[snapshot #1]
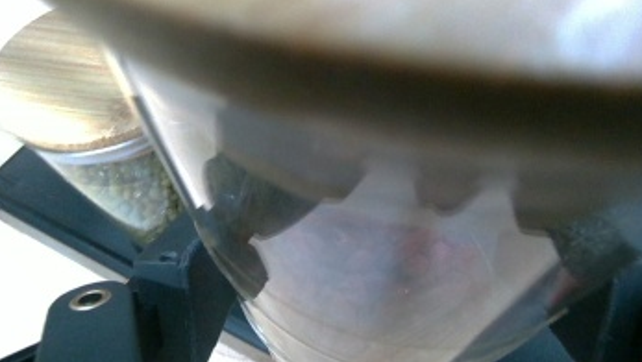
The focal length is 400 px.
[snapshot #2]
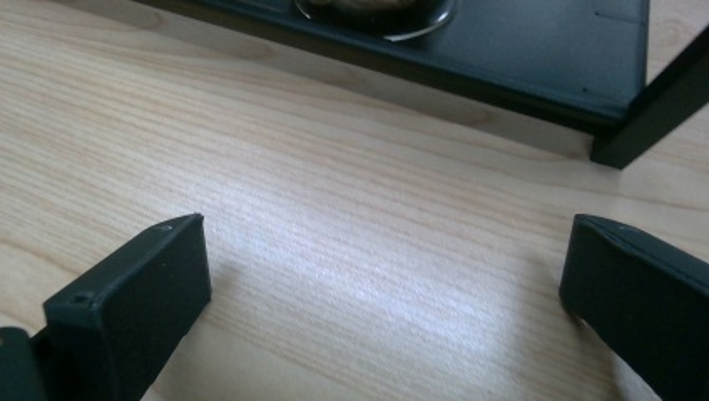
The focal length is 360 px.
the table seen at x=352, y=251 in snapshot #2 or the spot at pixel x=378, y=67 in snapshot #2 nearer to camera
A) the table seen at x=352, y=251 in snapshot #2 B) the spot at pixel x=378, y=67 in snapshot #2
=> A) the table seen at x=352, y=251 in snapshot #2
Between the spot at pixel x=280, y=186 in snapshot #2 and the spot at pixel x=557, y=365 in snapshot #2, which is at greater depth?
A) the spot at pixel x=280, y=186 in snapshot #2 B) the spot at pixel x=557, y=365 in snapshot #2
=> A) the spot at pixel x=280, y=186 in snapshot #2
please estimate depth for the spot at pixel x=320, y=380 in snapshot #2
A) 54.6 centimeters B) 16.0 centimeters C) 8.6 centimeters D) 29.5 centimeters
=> C) 8.6 centimeters
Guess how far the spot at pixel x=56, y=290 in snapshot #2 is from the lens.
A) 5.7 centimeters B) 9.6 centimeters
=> B) 9.6 centimeters
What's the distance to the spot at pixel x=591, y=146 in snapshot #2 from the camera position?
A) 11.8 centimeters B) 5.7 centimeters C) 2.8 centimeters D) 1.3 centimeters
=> A) 11.8 centimeters
